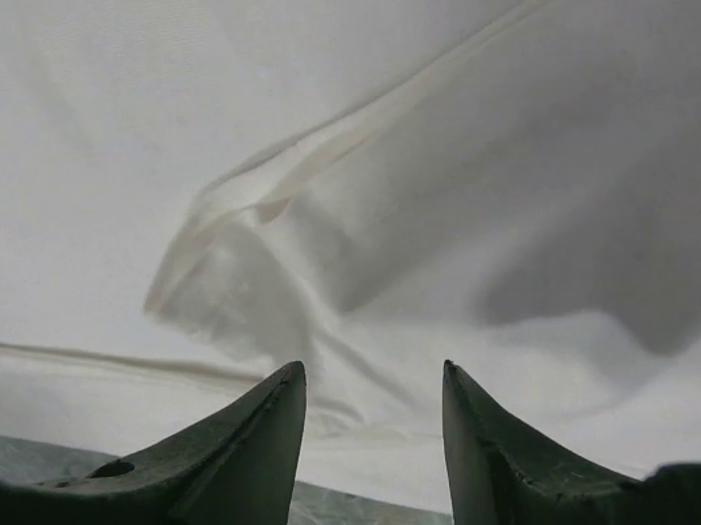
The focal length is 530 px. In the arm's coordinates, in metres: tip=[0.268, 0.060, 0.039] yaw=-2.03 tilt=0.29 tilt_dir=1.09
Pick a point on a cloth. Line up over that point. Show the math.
Cloth: at (561, 212)
Where the gripper would land: (396, 312)
Gap right in the image ≈ 0.040 m
Gap up in the image ≈ 0.049 m
Image right, in the arm's axes = (cos(yaw), sin(yaw)) = (cos(-2.03), sin(-2.03)) = (-0.443, -0.896)
Image up, in the arm's axes = (-sin(yaw), cos(yaw)) = (0.896, -0.443)
Move = gap right × image right + gap up × image up = 0.040 × (-0.443, -0.896) + 0.049 × (0.896, -0.443) = (0.026, -0.058) m
Target = tip + move = (0.268, 0.060) + (0.026, -0.058) = (0.294, 0.002) m
Distance to move = √(0.026² + (-0.058)²) = 0.064 m
Lined up already (within 0.02 m)? 0.064 ≥ 0.02, so no
